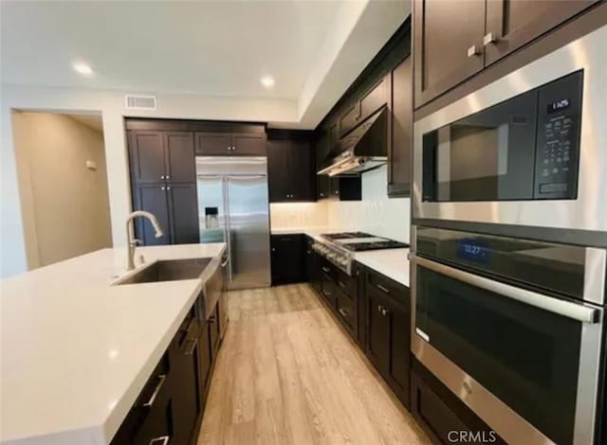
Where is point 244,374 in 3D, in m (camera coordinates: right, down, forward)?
(-0.46, 1.18, 2.24)

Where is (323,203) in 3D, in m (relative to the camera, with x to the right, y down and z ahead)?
(0.36, -0.34, 5.14)

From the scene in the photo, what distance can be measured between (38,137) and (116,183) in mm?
1694

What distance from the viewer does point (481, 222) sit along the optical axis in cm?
98

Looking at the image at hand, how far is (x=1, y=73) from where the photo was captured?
10.7 feet

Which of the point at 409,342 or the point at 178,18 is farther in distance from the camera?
the point at 178,18

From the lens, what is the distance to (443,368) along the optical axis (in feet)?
4.06

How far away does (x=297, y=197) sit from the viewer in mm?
4852

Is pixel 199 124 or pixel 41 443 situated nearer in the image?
pixel 41 443

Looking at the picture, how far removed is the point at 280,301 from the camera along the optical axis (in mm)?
3854

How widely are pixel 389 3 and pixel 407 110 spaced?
62 cm

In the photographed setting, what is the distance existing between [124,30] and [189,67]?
77 cm

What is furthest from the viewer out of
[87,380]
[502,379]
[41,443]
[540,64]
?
[502,379]

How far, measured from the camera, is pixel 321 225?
5051 millimetres

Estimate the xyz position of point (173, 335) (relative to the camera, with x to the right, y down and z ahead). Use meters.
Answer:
(-0.43, 0.37, 0.96)

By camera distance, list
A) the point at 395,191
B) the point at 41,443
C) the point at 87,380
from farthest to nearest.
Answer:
the point at 395,191
the point at 87,380
the point at 41,443

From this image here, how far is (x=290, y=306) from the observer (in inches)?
145

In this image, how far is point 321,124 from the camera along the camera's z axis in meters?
4.38

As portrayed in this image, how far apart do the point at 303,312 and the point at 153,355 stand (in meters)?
2.80

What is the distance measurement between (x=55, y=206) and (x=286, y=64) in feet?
14.1

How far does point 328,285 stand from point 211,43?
2.69m

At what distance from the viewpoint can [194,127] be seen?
418 centimetres

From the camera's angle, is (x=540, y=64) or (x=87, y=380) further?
(x=540, y=64)
